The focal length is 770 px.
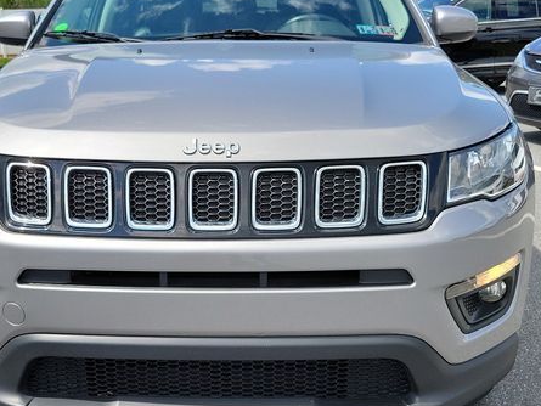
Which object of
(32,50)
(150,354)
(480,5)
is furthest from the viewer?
(480,5)

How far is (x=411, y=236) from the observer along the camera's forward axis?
192 centimetres

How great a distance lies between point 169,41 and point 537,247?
8.98 ft

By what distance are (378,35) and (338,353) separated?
1.57 meters

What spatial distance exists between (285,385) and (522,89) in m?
6.42

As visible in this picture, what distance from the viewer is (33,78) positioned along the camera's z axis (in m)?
2.36

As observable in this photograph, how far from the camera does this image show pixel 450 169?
6.55ft

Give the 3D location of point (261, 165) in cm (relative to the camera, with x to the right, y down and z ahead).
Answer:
(-2, -9, 188)

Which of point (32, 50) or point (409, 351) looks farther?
point (32, 50)

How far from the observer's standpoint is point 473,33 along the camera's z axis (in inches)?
140

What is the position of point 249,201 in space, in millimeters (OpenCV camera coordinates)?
(-51, -5, 1886)

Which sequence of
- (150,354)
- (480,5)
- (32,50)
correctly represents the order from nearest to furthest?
(150,354), (32,50), (480,5)

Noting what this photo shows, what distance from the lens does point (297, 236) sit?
189 centimetres

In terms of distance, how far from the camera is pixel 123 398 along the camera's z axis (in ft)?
6.56

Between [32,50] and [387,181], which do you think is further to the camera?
[32,50]

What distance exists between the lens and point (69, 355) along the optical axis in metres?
1.91

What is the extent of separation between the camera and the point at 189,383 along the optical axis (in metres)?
2.01

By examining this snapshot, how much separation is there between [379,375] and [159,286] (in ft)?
2.07

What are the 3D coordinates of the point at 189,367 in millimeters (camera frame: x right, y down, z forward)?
(-213, 429, 1998)

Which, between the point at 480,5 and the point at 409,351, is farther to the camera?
the point at 480,5

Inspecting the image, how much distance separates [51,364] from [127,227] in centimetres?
45

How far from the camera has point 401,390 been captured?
6.73ft

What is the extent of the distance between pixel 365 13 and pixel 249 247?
1.71 metres
